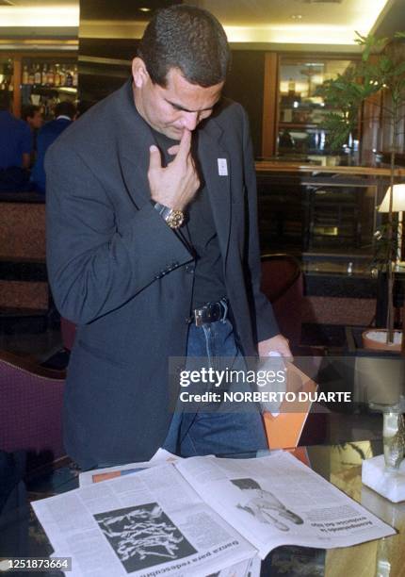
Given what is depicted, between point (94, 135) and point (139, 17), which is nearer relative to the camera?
point (94, 135)

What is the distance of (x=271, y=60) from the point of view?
383 inches

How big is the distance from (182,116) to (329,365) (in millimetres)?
2621

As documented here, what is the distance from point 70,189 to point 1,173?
5089mm

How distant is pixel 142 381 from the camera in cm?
157

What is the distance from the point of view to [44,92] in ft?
33.5

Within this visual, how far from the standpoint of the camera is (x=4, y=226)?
237 inches

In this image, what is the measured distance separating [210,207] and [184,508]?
71 cm

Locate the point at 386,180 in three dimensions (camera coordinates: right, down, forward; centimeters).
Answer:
(122, -72, 473)

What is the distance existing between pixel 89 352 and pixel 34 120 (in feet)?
27.9

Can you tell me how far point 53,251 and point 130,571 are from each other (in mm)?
689

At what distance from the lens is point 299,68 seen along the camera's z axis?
9.78m

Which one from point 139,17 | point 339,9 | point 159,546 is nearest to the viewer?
point 159,546

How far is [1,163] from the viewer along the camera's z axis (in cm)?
702

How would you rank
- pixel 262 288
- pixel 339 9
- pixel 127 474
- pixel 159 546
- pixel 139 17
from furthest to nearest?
pixel 339 9 > pixel 139 17 > pixel 262 288 > pixel 127 474 > pixel 159 546

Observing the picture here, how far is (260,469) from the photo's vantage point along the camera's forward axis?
1.36 metres

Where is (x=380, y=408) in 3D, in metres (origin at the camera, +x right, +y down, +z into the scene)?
(0.34, 0.23, 1.38)

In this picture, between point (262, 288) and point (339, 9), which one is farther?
point (339, 9)

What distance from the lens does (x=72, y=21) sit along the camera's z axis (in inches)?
383

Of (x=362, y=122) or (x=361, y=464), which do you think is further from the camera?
(x=362, y=122)

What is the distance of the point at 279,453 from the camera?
1.46 m

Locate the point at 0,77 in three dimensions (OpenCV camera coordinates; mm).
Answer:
(-2924, -3047, 10336)

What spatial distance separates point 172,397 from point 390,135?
341 inches
